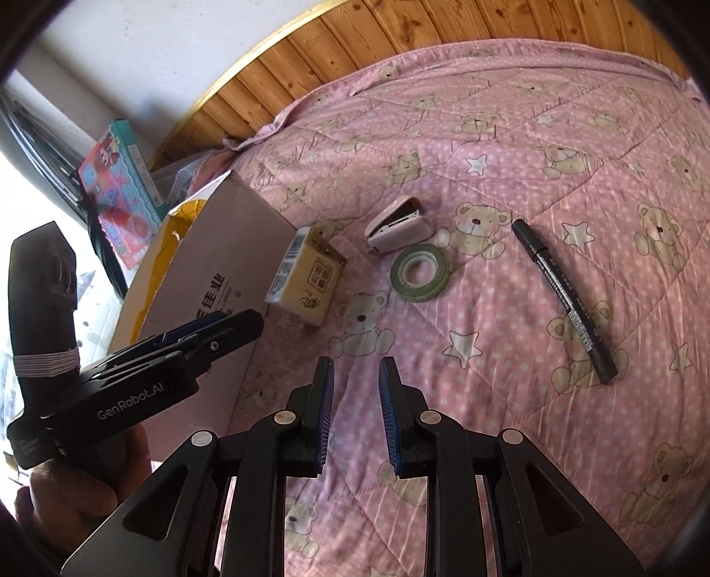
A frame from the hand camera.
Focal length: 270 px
Prompt: Does the point at (502,144) lie beyond 20 in of the camera? Yes or no?
Response: no

Prompt: how far away is the point at (220,105) from the camera in this shot
I need it in inches.
Response: 22.0 in

Prompt: Hey, which is nearer the camera, the point at (267,136) or the point at (544,130)?
Response: the point at (544,130)

Prompt: What is the true 3D distance from the point at (220,105) to the point at (544,130) in inches?
Response: 29.7 in

Prompt: what depth is the point at (432,165) at
I need it in inches.
Response: 10.4 in

Prompt: What's the camera's distance to the point at (234,200) in inches?
Response: 10.0 in

Prompt: camera to the point at (187,303) distance pls
I need it in inches.
Response: 8.7 in

